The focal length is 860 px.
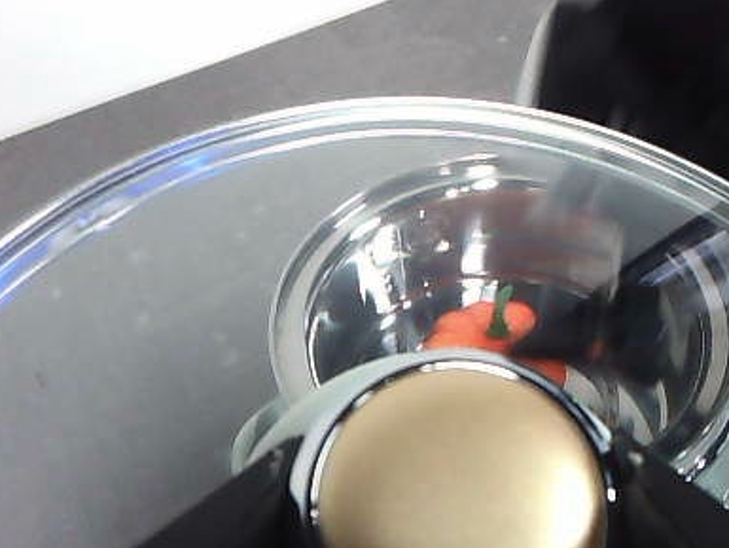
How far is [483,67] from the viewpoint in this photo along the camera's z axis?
2.692 ft

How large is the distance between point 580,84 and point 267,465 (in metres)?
0.21

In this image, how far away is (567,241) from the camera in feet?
0.72

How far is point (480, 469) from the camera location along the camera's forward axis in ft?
0.35

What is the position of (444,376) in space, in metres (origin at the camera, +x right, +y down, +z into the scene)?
(0.011, 0.014, 0.114)

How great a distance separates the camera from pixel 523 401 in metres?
0.11

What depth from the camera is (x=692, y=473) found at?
0.688ft

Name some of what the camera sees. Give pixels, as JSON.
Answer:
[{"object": "pumpkin", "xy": [489, 336]}, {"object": "pot", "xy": [385, 239]}, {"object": "lid", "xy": [122, 344]}]

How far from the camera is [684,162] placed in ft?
0.68

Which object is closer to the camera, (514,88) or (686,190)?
(686,190)

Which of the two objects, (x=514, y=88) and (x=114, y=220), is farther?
(x=514, y=88)

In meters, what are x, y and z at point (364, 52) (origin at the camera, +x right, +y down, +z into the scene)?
(0.001, -0.221, 0.865)

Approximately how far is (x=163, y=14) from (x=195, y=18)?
0.102 ft

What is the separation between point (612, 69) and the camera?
0.917 feet

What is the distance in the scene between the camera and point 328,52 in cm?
87.3

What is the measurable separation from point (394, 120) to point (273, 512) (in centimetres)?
12.4

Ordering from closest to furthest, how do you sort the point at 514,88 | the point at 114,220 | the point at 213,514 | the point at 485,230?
the point at 213,514, the point at 114,220, the point at 485,230, the point at 514,88

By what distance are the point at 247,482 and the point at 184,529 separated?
0.045ft
